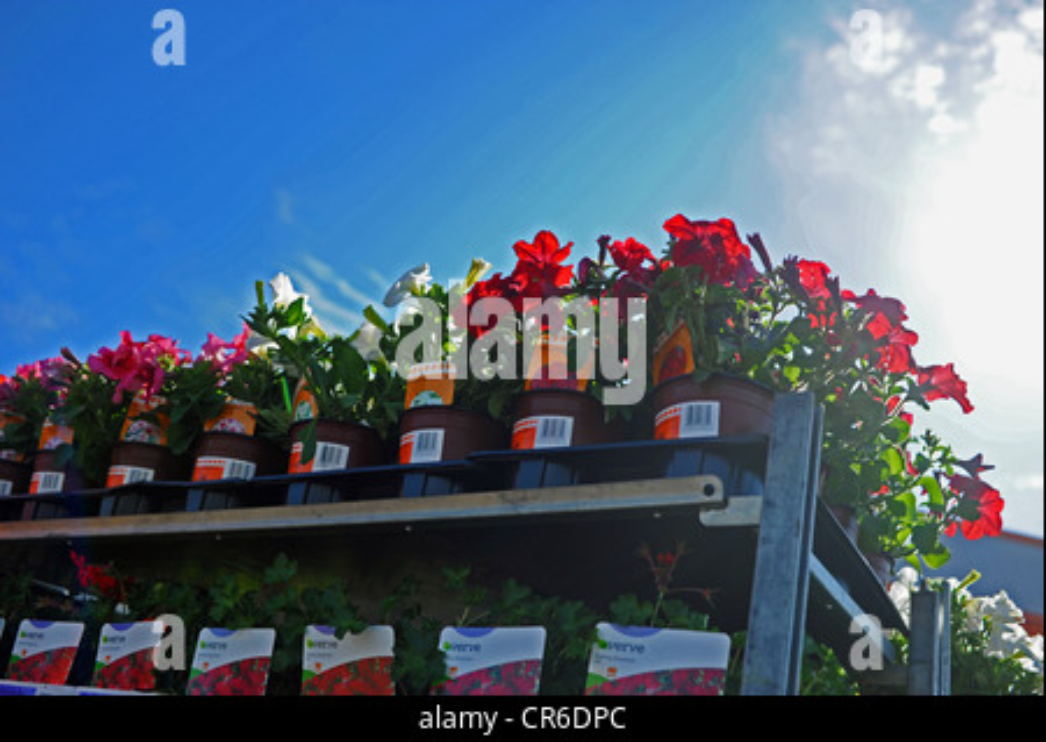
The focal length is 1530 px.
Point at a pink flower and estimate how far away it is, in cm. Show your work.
Position in the image: (138, 364)
Opposite edges: (94, 371), (189, 354)
Apparent span = √((189 − 94)² + (371 − 354)²) = 97 px
Physical span ≈ 10.5 cm
Depth = focal length × physical span ÷ apparent span = 1530 × 10.5 ÷ 97 = 165.6 cm
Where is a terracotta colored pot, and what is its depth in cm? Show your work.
Position in the image: (712, 408)
Opposite edges: (654, 410), (772, 405)
Apparent span = √((772 − 654)² + (410 − 405)²) = 118 px
Physical span ≈ 9.7 cm
Depth = focal length × physical span ÷ apparent span = 1530 × 9.7 ÷ 118 = 125.8 cm
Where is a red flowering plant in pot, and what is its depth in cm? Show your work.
Position in the image: (826, 366)
Opposite edges: (668, 231), (993, 533)
Apparent span = √((993 − 668)² + (533 − 231)²) = 444 px
Physical span ≈ 40.0 cm
Depth = focal length × physical span ÷ apparent span = 1530 × 40.0 ÷ 444 = 137.8 cm
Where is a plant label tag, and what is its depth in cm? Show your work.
Position in the image: (656, 661)
Opposite edges: (589, 661), (728, 659)
Apparent span = √((728 − 589)² + (661 − 659)²) = 139 px
Physical span ≈ 10.7 cm
Depth = focal length × physical span ÷ apparent span = 1530 × 10.7 ÷ 139 = 117.8 cm
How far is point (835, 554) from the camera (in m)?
1.363
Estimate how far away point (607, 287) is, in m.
1.415
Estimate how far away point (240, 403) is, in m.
1.595
